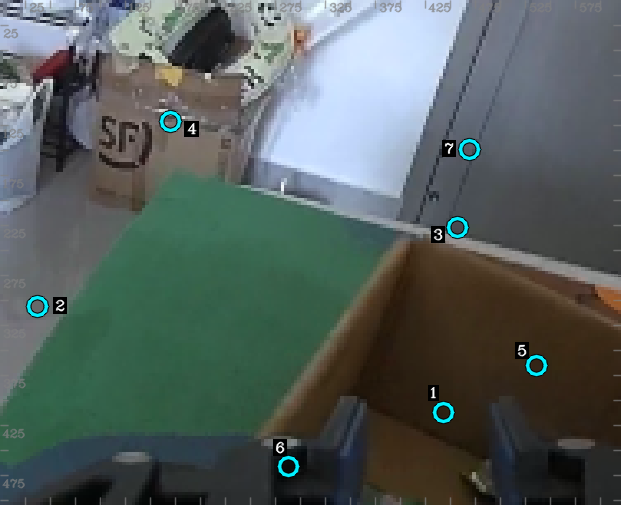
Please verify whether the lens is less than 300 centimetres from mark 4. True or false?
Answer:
True
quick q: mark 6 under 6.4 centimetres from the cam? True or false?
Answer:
False
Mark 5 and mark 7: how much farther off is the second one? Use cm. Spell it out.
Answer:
One hundred sixty-three centimetres
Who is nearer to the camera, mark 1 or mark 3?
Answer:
Mark 1
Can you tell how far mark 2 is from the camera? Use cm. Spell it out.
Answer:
One hundred forty-two centimetres
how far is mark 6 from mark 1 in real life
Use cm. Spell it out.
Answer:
Twenty-two centimetres
